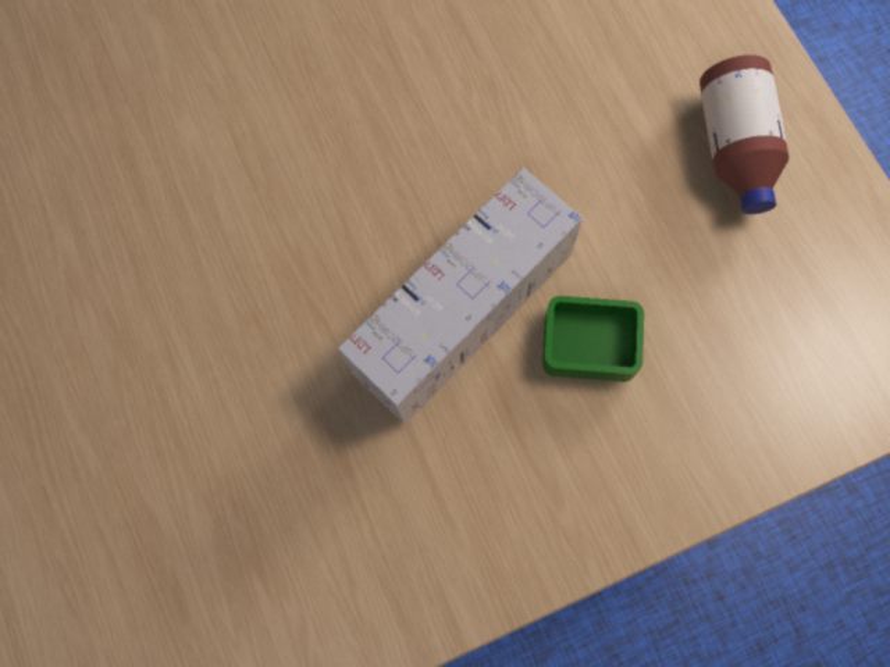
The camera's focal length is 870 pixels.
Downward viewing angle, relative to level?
74 degrees
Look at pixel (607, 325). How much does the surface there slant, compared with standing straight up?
90 degrees
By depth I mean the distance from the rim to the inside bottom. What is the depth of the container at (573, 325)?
0.027 m
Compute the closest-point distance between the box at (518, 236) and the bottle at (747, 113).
0.152 m
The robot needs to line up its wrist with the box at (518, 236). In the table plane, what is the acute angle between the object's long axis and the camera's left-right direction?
46 degrees
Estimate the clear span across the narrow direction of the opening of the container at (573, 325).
0.055 m
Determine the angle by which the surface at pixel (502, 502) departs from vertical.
90 degrees
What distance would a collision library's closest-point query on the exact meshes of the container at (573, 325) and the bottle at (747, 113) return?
0.134 m
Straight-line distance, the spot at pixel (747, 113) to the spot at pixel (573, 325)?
0.248 m
